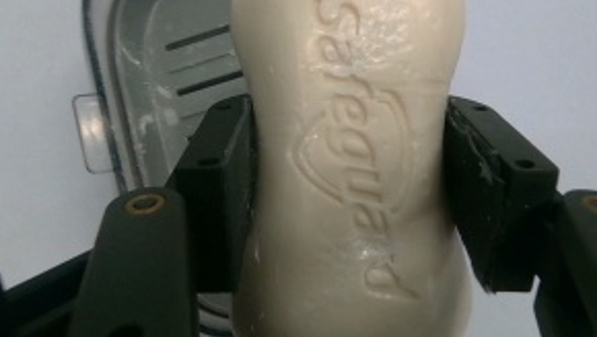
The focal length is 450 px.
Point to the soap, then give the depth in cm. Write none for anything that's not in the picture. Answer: (350, 151), 8.0 centimetres
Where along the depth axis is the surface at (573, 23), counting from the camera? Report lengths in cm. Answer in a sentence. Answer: The distance from the camera to the surface at (573, 23) comes out to 19.6 centimetres.
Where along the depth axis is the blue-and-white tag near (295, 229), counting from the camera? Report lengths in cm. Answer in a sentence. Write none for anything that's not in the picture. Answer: none
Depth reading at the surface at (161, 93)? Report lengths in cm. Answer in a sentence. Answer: The camera is separated from the surface at (161, 93) by 14.3 centimetres.
